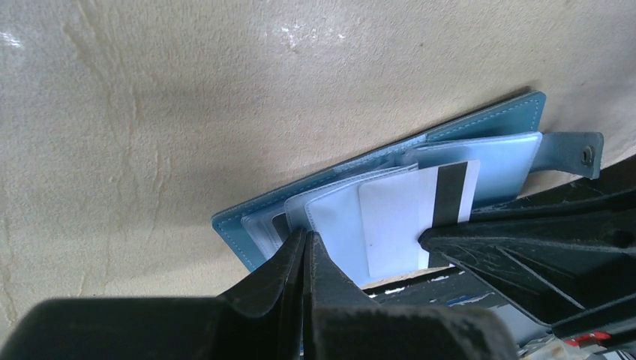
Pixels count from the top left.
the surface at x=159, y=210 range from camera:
0.13 m
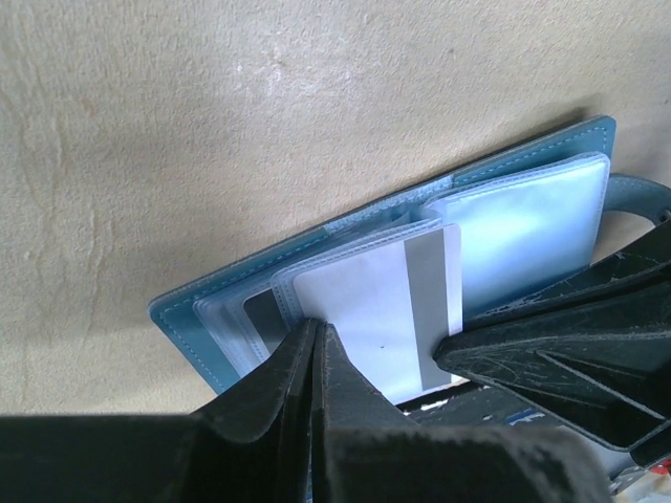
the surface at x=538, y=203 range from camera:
0.15 m
